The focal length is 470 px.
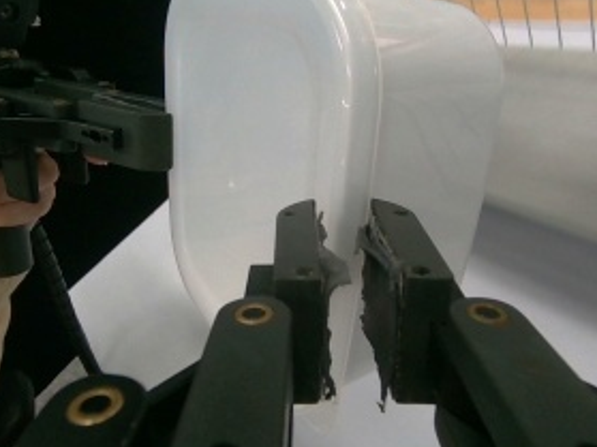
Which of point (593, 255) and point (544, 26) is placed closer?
point (593, 255)

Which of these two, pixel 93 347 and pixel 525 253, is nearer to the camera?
pixel 525 253

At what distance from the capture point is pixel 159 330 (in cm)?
41.0

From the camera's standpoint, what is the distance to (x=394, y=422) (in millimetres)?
266

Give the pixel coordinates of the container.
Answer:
[266,118]

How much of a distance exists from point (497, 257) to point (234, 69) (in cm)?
22.6

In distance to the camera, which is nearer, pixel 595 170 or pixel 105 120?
pixel 105 120

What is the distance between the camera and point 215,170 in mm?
174

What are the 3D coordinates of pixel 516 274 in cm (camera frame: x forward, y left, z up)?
(28.6, -13.5, -3.2)

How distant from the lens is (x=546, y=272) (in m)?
0.278

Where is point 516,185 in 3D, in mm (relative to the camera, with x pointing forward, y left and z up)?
(310, -147, 26)

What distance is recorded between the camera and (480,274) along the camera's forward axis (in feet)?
0.977

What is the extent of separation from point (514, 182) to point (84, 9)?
0.988m

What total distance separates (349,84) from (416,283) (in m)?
0.042

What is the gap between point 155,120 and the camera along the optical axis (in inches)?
7.10

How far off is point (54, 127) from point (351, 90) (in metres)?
0.141

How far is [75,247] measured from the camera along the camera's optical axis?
1.270 meters

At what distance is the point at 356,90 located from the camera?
0.295ft
